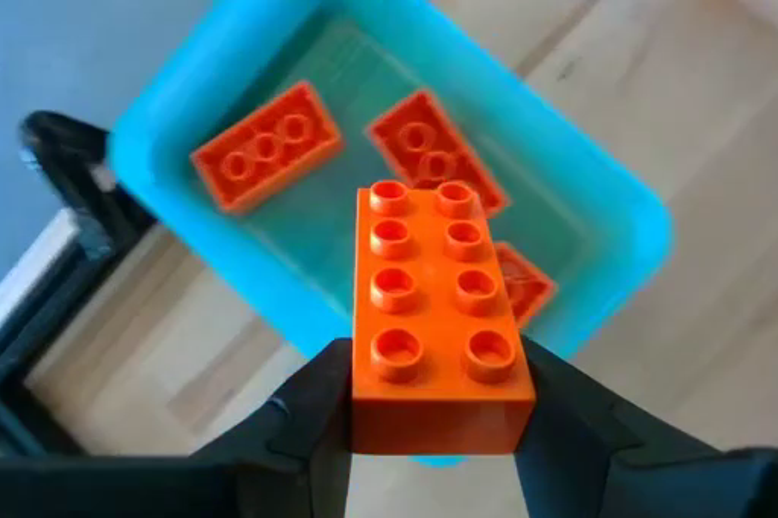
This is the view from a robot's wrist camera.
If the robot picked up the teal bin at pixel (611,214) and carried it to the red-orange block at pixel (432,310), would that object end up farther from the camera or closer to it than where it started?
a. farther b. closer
b
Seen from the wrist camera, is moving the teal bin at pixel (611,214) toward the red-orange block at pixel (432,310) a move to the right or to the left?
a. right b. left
b
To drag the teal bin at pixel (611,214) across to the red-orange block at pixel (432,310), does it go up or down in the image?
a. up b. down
b
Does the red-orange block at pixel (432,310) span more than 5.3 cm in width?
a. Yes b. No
b
